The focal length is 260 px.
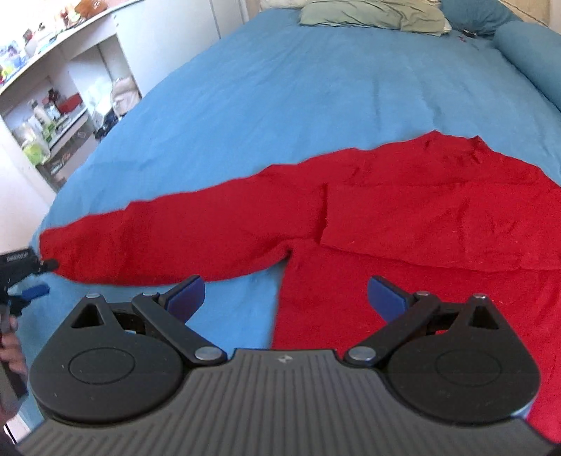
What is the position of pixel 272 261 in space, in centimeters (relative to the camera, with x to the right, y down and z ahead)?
(-1.3, 4.1, 25.6)

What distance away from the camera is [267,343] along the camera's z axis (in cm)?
20.8

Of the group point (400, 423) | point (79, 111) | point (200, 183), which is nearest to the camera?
point (400, 423)

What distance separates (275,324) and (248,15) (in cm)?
167.4

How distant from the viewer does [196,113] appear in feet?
1.566

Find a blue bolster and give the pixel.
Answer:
(533,52)

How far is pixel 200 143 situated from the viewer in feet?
1.327

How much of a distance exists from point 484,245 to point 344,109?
341 millimetres

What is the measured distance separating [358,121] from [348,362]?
434mm

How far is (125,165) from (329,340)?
16.16 inches

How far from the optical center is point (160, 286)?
249 millimetres

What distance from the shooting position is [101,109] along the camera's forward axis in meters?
0.764

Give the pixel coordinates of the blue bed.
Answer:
(298, 81)

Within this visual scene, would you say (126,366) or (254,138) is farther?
(254,138)

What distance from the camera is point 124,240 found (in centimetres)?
28.2

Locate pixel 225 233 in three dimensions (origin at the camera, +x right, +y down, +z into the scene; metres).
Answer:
(-0.066, 0.013, 0.279)

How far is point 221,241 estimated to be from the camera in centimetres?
27.4

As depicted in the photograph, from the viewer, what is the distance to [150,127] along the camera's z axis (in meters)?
0.454

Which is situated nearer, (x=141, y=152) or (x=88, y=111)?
(x=141, y=152)

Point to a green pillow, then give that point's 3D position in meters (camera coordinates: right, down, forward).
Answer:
[368, 13], at (0.352, -0.883, 0.805)
